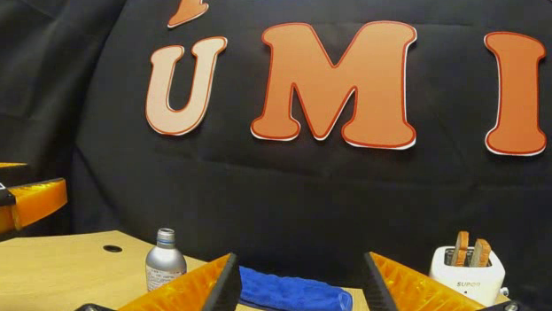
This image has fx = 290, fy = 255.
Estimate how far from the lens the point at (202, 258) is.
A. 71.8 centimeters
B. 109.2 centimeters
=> A. 71.8 centimeters
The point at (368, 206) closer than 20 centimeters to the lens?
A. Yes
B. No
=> B. No
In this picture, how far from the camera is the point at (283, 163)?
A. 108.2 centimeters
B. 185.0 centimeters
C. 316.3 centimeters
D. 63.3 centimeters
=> D. 63.3 centimeters
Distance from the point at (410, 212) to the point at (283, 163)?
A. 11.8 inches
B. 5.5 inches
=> A. 11.8 inches
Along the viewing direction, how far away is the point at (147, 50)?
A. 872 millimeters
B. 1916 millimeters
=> A. 872 millimeters
